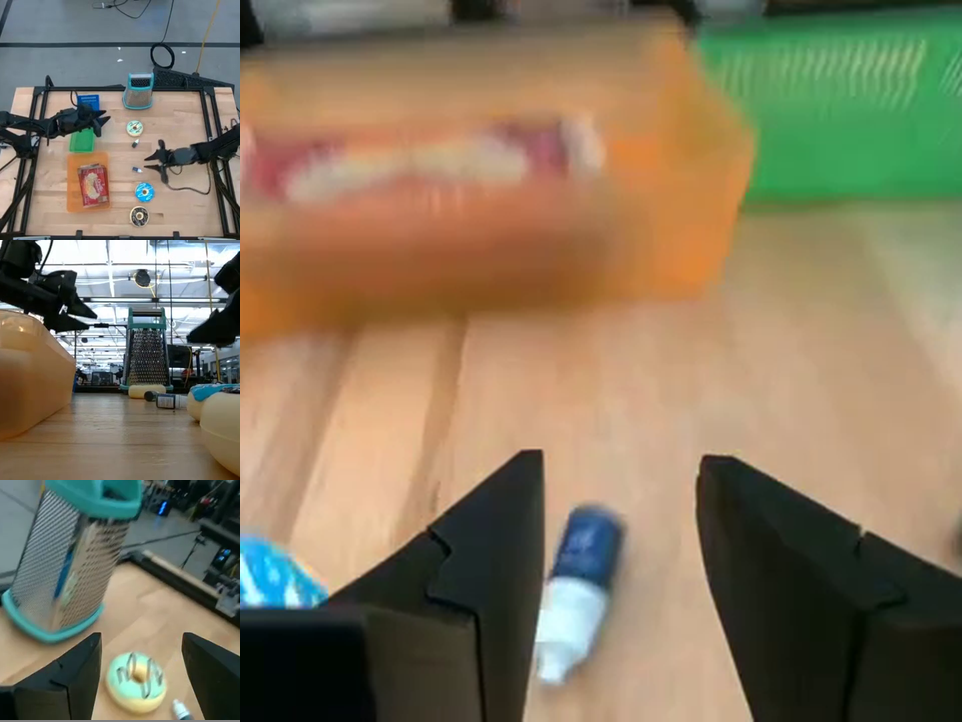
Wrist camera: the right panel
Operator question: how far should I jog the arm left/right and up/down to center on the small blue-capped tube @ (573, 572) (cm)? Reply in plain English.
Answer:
Slide 0.6 centimetres left and 6.0 centimetres down.
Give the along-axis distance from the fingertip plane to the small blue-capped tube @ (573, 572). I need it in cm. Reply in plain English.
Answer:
About 4.9 centimetres.
